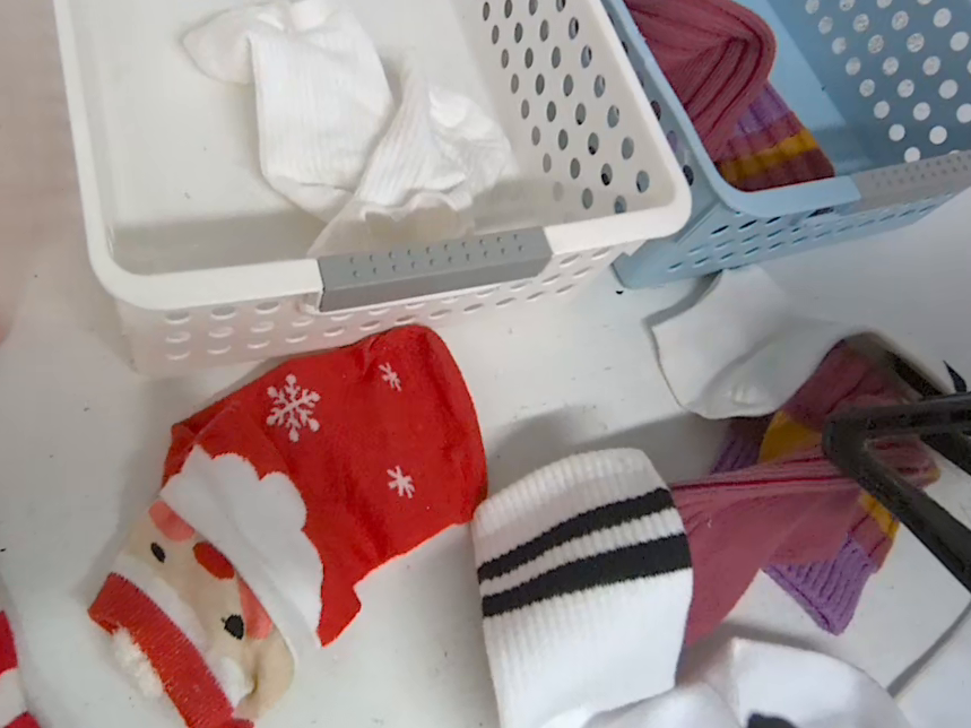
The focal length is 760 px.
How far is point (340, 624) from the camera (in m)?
0.256
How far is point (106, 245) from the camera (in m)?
0.217
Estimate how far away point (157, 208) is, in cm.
32.1
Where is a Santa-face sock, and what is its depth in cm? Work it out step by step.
Location: (323, 470)
Edges: (128, 671), (444, 347)
Size in the image = √((444 − 128)² + (671 − 347)²) = 453 px
Real size ≈ 15.4 cm
Distance from the camera = focal length × real size / size in the image = 760 × 15.4 / 453 = 25.8 cm
